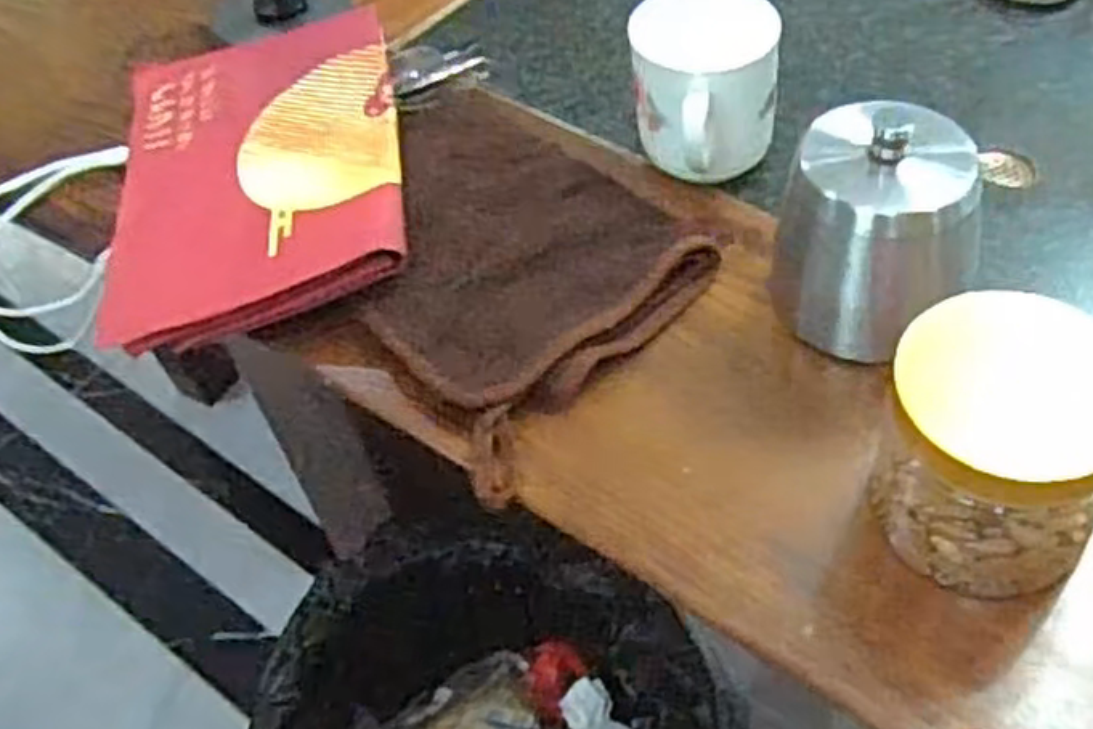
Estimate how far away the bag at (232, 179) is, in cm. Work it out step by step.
Endpoints: (373, 8), (97, 344)
Real size ≈ 22.2 cm
Size in pixels = sqrt((373 - 97)^2 + (344 - 8)^2) = 435 px
Focal length ≈ 1100 px
Depth = focal length * real size / size in pixels = 1100 * 22.2 / 435 = 56.1 cm
